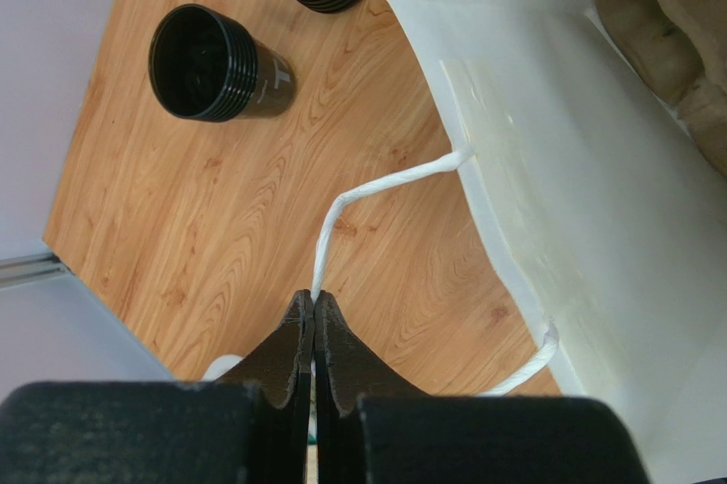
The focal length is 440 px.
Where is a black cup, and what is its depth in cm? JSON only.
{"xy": [228, 89], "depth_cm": 34.6}
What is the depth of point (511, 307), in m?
0.393
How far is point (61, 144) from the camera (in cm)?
62.2
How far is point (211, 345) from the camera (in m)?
0.566
